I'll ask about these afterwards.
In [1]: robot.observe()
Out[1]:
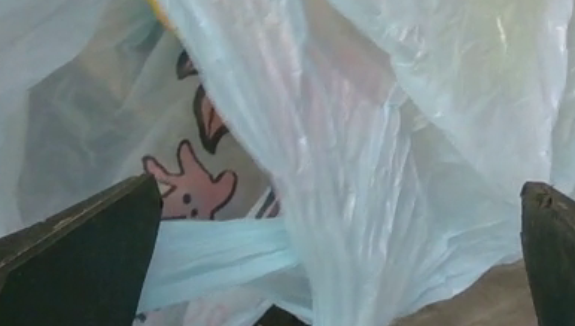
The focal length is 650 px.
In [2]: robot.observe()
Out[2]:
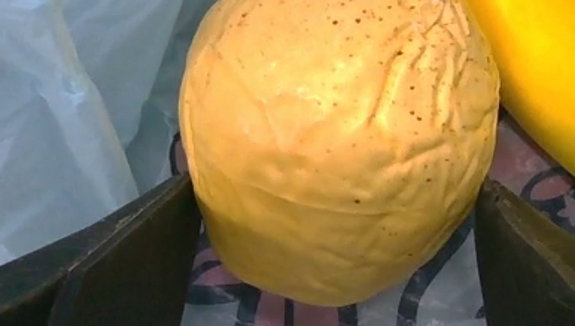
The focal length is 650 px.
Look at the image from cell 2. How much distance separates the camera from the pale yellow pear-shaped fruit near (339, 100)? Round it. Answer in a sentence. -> Its depth is about 0.11 m.
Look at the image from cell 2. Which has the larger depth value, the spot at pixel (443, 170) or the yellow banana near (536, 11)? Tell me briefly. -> Probably the yellow banana near (536, 11).
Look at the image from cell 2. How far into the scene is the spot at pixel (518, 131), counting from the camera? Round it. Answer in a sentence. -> The spot at pixel (518, 131) sits about 0.17 m away.
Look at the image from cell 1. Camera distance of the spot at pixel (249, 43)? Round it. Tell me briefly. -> Roughly 0.13 m from the viewpoint.
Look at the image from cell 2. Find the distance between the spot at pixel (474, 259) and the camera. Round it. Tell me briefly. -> About 0.17 m from the camera.
